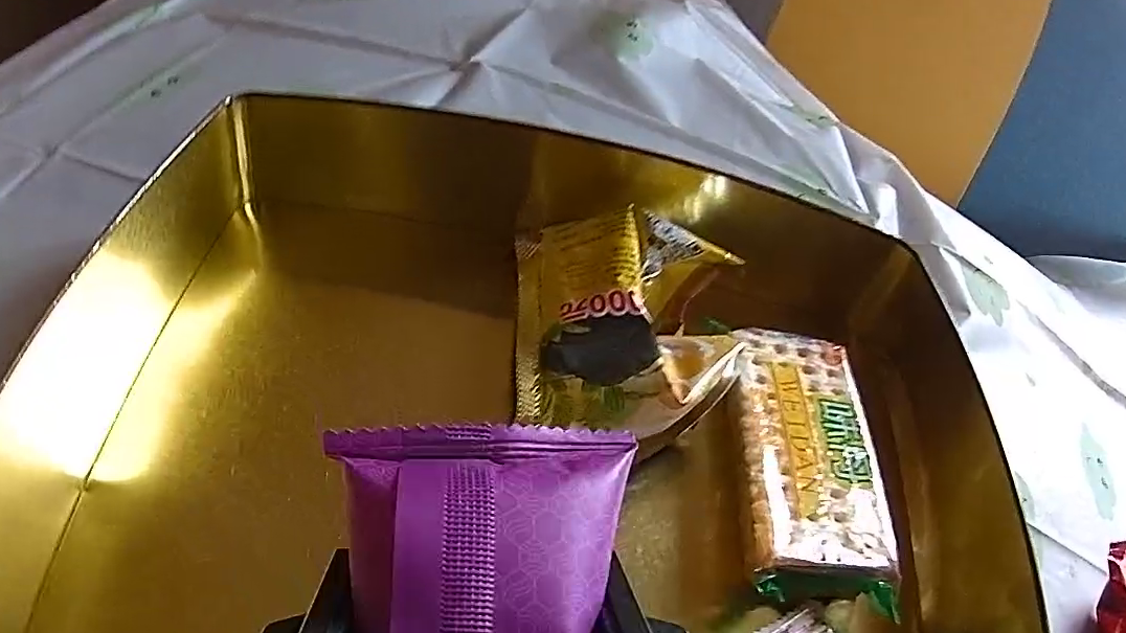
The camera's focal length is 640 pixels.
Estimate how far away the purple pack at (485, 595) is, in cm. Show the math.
Physical size ≈ 3.7 cm
Opposite edges: (353, 594), (603, 596)
Size in the image = √((603 - 353)² + (596 - 594)²) = 250 px
Distance from the camera = focal length · physical size / size in the image = 640 · 3.7 / 250 = 9.5 cm
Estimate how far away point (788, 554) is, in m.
0.148
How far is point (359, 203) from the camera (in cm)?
23.3
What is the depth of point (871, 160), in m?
0.343
